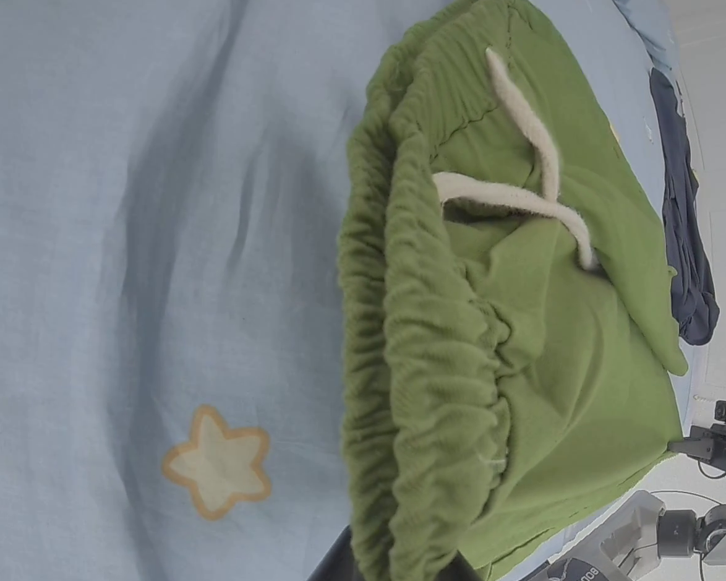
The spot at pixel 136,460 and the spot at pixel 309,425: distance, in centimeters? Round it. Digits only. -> 6
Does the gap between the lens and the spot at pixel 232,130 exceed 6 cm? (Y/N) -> Y
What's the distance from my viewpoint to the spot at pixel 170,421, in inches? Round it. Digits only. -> 3
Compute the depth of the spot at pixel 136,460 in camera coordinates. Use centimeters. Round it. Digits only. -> 7
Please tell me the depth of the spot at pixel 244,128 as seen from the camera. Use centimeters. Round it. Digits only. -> 10
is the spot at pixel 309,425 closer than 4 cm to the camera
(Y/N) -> N
